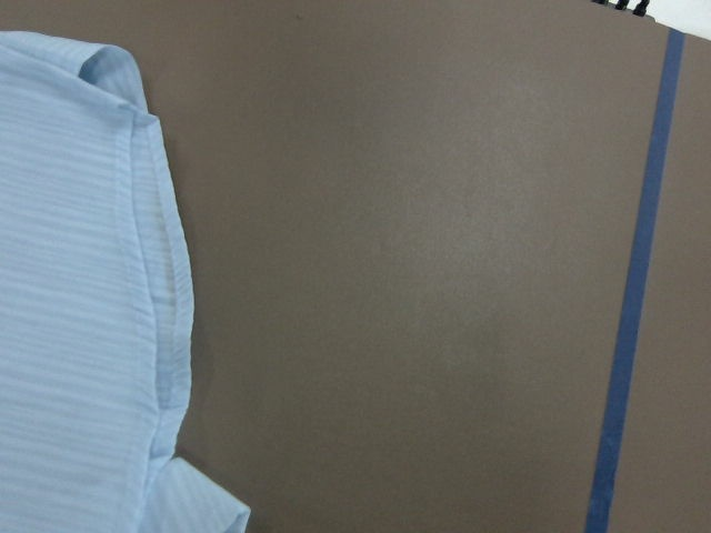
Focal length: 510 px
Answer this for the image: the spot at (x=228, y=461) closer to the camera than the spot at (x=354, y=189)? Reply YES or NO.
YES
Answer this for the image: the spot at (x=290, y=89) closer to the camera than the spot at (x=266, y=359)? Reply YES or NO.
NO
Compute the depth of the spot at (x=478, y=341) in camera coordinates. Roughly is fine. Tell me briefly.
10in.
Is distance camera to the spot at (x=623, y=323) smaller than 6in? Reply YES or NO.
NO
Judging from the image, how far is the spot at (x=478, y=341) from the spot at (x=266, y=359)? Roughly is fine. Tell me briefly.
Straight line: 4in.
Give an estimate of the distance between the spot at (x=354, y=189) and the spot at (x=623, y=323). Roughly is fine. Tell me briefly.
My estimate is 6in.
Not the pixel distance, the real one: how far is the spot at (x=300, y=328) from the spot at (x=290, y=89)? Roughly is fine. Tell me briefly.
That's roughly 5in.
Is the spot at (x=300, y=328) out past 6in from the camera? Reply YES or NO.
YES
